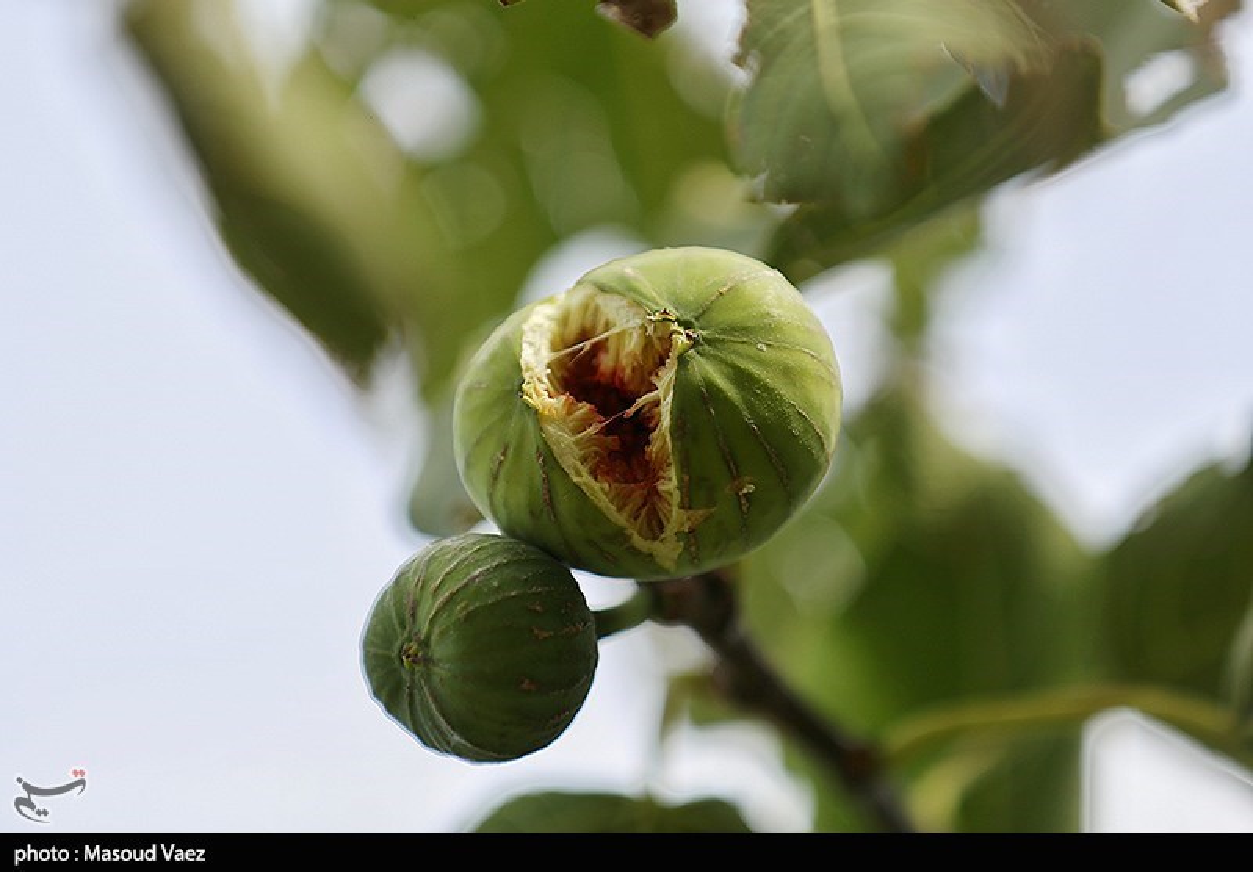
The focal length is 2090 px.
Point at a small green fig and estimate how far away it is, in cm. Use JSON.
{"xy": [650, 414], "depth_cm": 25.0}
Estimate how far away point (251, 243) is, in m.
0.353
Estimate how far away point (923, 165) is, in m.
0.293
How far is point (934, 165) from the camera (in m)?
0.294
